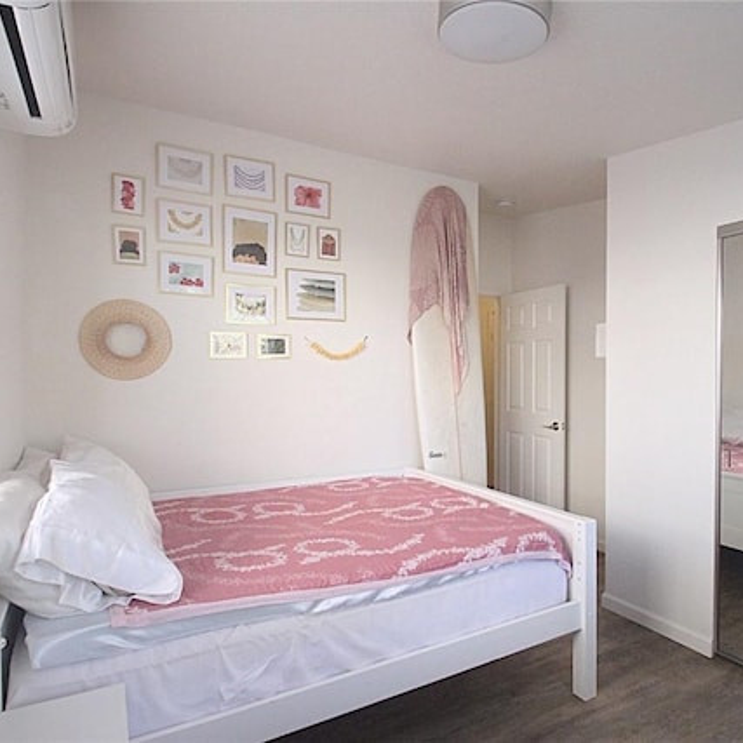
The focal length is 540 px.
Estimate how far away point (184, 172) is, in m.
2.709
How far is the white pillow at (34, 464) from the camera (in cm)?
207.4
